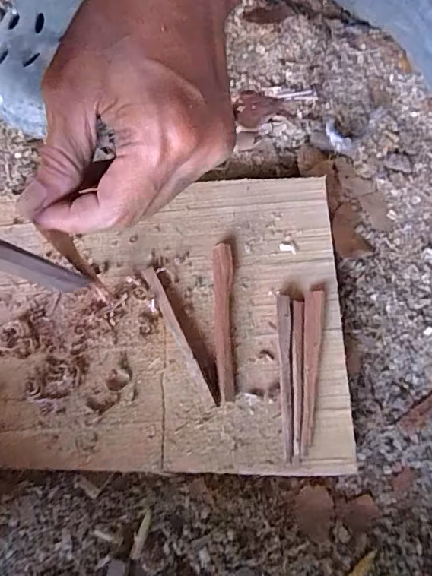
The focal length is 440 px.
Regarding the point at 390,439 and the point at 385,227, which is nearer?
the point at 390,439

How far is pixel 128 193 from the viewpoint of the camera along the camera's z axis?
0.185 m

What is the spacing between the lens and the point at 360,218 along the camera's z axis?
35.0 cm

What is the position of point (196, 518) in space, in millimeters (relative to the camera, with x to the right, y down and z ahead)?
(-13, 156, 301)

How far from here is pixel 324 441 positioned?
27.8 cm

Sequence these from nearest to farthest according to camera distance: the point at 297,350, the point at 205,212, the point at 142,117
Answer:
the point at 142,117
the point at 297,350
the point at 205,212

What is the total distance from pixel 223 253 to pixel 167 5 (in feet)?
0.519

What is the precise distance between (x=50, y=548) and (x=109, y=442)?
9.0cm

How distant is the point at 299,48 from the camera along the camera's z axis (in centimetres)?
38.5

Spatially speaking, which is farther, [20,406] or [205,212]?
[205,212]

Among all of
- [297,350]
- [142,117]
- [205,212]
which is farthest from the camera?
[205,212]

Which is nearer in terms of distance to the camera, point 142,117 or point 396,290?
point 142,117

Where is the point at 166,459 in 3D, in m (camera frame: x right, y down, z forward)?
(-0.031, 0.109, 0.282)

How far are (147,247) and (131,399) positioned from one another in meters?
0.106

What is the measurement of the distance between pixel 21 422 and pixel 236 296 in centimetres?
16.4

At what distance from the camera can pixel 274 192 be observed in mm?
328

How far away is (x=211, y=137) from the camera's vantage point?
0.187 metres

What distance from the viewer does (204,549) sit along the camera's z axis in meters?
0.295

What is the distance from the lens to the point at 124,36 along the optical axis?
0.590ft

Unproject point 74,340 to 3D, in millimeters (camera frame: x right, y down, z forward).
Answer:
(-96, 36, 304)

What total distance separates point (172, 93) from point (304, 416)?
204 mm

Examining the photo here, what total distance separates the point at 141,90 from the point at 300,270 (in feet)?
0.578

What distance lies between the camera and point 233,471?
0.280 m
